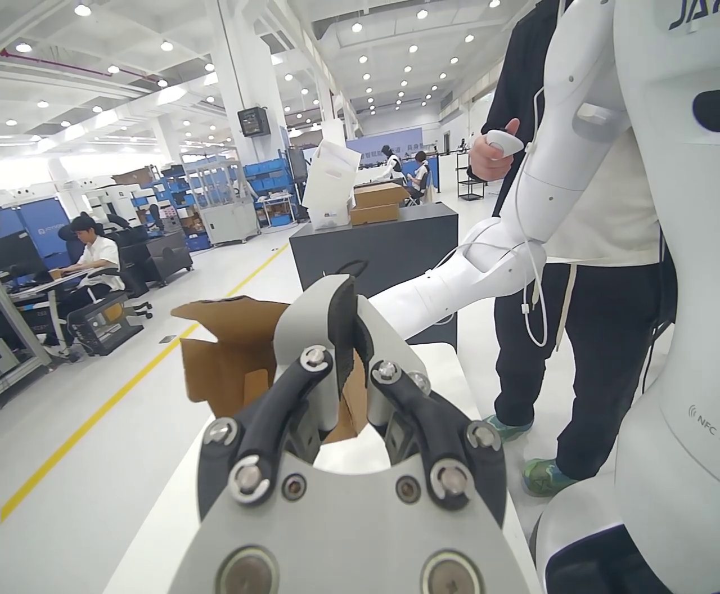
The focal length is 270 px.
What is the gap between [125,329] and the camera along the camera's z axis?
100.48 inches

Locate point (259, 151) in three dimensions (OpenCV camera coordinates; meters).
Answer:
(-2.364, -3.811, 6.758)

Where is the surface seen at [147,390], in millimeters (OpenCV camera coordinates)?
(-1414, 621, 1802)

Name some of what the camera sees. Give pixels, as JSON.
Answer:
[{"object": "carton", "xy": [226, 350]}]

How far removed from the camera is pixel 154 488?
1.159 m

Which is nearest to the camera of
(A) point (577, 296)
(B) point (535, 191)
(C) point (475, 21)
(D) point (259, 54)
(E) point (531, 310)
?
(B) point (535, 191)

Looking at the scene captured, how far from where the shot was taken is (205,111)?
255.13 inches

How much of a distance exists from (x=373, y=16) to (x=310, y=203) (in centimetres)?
712.4

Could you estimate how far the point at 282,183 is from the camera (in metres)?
6.879

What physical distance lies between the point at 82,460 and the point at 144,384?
598 mm

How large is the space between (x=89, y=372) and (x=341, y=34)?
7.957 m

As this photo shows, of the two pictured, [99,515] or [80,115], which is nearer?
[99,515]

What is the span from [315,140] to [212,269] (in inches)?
198.51

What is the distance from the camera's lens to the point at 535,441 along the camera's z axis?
3.577ft

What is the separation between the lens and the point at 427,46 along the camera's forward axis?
19.978ft

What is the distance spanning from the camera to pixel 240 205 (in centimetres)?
587.2

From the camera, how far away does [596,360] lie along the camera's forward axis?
0.675 meters

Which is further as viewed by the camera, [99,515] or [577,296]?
[99,515]
